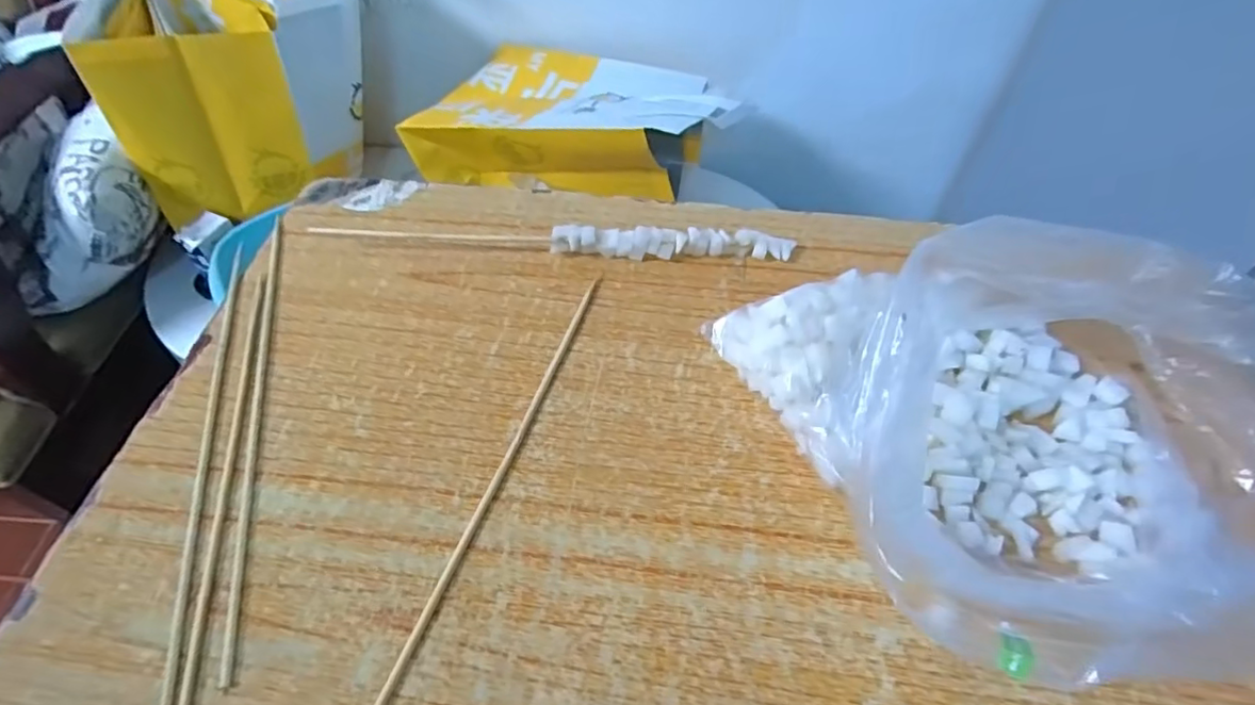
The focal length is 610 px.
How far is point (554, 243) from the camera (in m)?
0.385
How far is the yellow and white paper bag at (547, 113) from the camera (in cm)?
81.3
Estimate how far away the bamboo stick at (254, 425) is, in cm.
33.5
